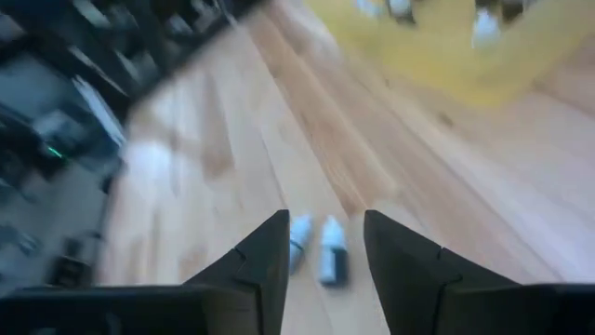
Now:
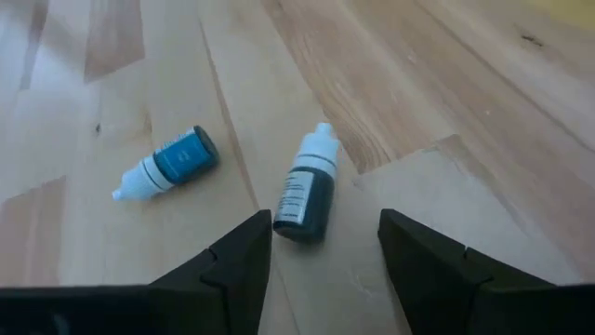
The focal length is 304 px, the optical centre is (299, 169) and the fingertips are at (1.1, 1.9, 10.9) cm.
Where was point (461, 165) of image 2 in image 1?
[402, 206]
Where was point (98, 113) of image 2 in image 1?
[214, 199]
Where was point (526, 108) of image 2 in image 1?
[440, 167]
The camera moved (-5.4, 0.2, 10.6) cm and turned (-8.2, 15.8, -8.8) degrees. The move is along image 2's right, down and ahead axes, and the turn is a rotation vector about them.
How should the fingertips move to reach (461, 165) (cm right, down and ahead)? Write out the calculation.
Match in image 1: (402, 206)
Lens distortion: small
Corrected for the turn = (402, 206) rotated by (8.2, -15.8, 8.8) degrees = (311, 170)
Parallax in x = 311 - 461 = -150 px
Pixels from centre = 311 - 299 = 12 px
Depth = (focal length * move right - pixels from centre * move ahead) / parallax = (304 * (-5.4) - 12 * 10.6) / (-150) = (-1641.6 - 127.2) / (-150) = -1768.8 / (-150) = 11.8 cm
Right of the camera = (x - centre x) * depth / focal length = (461 - 299) * 11.8 / 304 = 6.3 cm
Down from the camera = (y - centre y) * depth / focal length = (165 - 169) * 11.8 / 304 = -0.2 cm
From the fingertips = (right, down, depth) - fingertips = (6.3, -0.2, 11.8) - (1.1, 1.9, 10.9) = (5.2, -2.1, 0.9) cm
Would closing now pinch that exact spot? no
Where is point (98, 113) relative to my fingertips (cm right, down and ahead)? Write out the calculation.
Match in image 1: (214, 199)
Lens distortion: small, but the parallax is too slight for a reliable depth
Depth ~ 18.7 cm
Right of the camera = (x - centre x) * depth / focal length = (98 - 299) * 18.7 / 304 = -12.4 cm
Down from the camera = (y - centre y) * depth / focal length = (113 - 169) * 18.7 / 304 = -3.4 cm
From the fingertips = (right, down, depth) - fingertips = (-12.4, -3.4, 18.7) - (1.1, 1.9, 10.9) = (-13.5, -5.3, 7.8) cm
Would closing now pinch that exact spot? no
